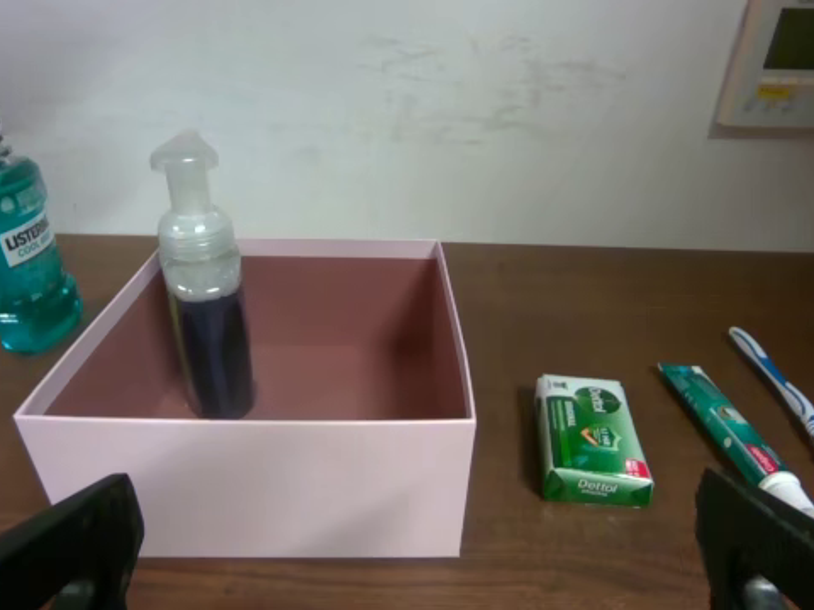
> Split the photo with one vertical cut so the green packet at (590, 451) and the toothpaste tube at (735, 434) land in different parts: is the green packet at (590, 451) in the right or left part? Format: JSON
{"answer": "left"}
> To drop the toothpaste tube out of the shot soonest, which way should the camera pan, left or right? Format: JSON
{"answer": "left"}
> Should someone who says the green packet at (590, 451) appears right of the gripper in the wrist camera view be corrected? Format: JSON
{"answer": "no"}
